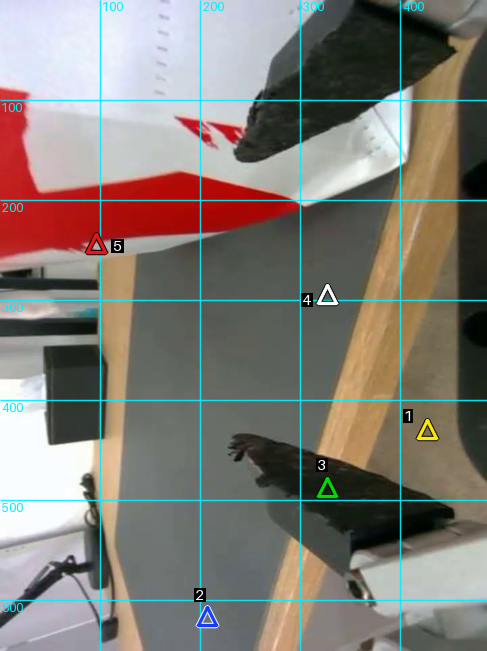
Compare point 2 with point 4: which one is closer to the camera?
Point 4
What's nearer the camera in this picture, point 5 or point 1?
Point 5
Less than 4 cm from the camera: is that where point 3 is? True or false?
False
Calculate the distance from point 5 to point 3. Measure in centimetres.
~18.2 cm
